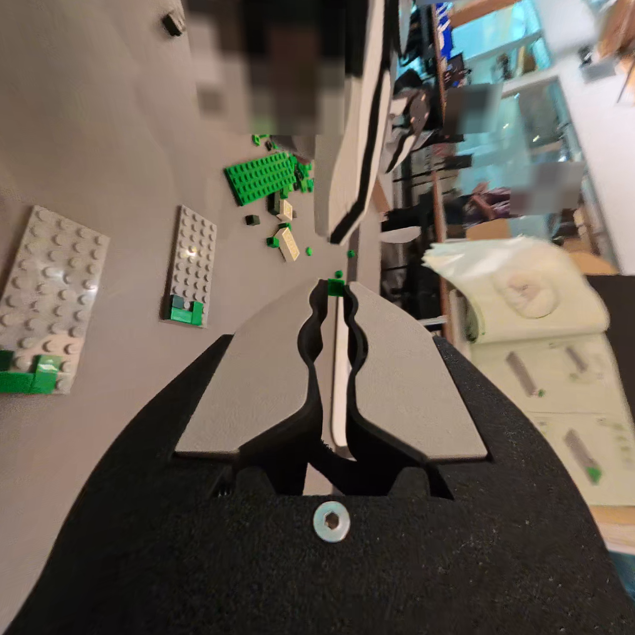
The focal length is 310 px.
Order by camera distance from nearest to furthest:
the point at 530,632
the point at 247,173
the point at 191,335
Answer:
the point at 530,632
the point at 191,335
the point at 247,173

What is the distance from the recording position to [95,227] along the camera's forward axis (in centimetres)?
16.8

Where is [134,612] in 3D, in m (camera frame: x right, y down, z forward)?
(-0.024, 0.038, 0.043)

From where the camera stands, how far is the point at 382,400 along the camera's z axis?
0.074 metres

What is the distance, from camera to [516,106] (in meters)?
4.536

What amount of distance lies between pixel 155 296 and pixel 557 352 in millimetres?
454

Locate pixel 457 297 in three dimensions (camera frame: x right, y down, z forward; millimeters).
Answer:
(199, -28, 427)

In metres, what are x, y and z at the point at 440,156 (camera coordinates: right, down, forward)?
(1.948, -2.540, 4.711)

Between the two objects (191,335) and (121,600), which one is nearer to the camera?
(121,600)

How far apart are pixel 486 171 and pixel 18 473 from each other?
554.5 centimetres

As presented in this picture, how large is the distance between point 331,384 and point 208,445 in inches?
14.00

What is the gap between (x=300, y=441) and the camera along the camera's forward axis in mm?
71

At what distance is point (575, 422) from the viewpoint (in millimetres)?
359

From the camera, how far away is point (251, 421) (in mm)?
71

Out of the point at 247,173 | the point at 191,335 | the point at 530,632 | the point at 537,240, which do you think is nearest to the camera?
the point at 530,632

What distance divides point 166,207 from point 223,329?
0.307 ft

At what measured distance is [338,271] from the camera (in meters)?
0.459

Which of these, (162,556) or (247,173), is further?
(247,173)

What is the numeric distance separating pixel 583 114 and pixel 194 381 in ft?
19.568

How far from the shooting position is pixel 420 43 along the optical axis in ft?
10.277

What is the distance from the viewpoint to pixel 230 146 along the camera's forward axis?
26.7 centimetres

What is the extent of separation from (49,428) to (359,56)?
0.641 feet

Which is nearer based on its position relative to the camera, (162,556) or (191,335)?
(162,556)
